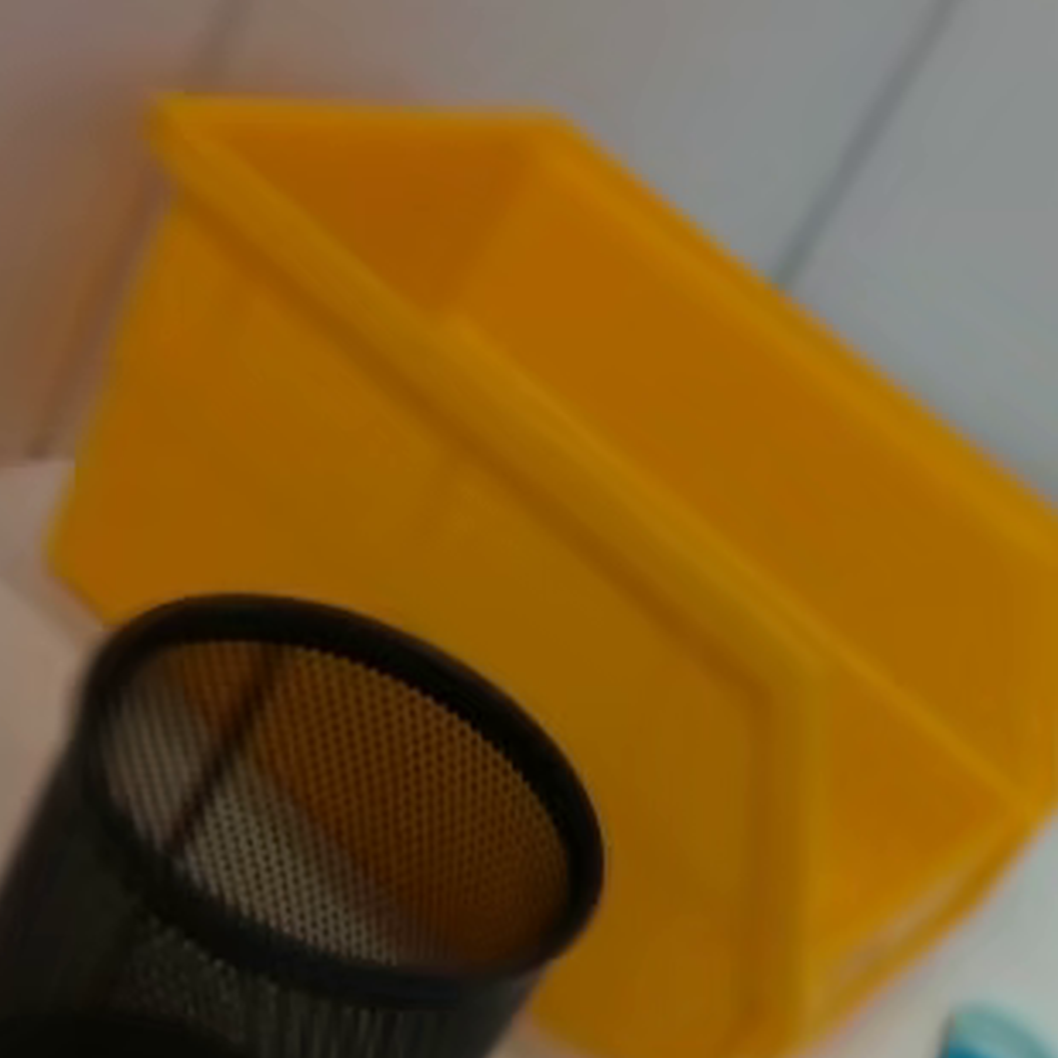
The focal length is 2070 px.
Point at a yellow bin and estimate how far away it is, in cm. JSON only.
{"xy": [441, 383], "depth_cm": 40.8}
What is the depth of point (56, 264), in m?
0.477
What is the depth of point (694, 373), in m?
0.530
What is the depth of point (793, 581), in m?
0.529
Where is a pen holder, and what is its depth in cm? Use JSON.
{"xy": [305, 868], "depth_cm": 36.8}
